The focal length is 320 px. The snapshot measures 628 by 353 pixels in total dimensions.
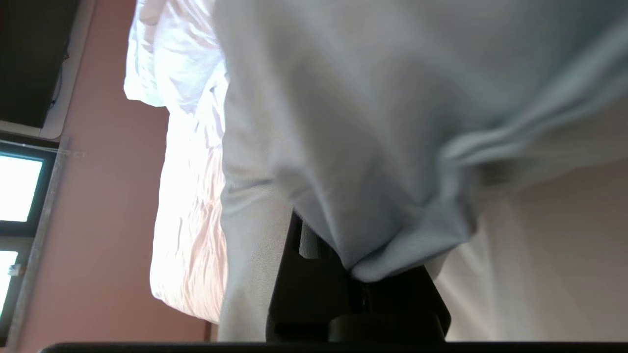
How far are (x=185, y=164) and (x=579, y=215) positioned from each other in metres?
1.159

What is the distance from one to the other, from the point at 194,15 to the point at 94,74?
1817mm

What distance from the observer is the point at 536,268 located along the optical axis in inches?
6.33

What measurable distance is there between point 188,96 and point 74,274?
1.582 metres

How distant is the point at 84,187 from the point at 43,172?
0.757ft

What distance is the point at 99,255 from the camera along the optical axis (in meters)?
1.963

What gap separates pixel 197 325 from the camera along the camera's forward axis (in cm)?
220.8

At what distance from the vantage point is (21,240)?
179.7 cm

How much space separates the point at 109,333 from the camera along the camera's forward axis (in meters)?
1.911

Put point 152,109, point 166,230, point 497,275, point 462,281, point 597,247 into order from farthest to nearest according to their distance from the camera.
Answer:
point 152,109 → point 166,230 → point 462,281 → point 497,275 → point 597,247

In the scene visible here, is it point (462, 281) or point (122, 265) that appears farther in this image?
point (122, 265)

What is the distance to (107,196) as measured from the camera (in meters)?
2.041

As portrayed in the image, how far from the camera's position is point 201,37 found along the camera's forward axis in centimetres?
82.2

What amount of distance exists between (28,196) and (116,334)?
0.977 meters

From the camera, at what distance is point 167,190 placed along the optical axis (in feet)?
4.351

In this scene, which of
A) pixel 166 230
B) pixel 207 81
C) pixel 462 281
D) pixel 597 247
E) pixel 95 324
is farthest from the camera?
pixel 95 324

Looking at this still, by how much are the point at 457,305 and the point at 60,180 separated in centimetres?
237.3

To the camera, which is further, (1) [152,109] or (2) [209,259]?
(1) [152,109]

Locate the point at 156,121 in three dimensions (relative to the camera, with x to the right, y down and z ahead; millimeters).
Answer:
(-1165, -422, 2306)

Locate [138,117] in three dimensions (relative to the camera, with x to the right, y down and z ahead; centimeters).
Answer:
(-126.3, -43.8, 223.9)

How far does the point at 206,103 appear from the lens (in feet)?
3.323

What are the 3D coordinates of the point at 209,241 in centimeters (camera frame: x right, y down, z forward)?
(-26.1, 15.5, 77.5)

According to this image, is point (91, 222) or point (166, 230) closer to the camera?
point (166, 230)
